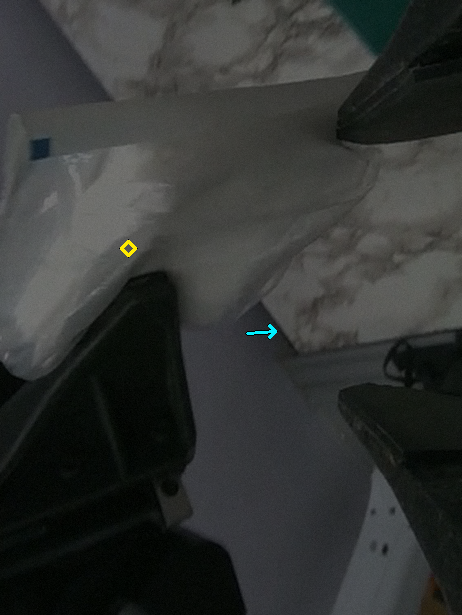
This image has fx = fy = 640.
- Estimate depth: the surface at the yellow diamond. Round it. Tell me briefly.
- 0.13 m.
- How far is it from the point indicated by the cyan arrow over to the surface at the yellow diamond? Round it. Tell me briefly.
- approx 0.72 m
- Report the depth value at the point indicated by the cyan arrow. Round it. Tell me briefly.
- It's about 0.84 m away.
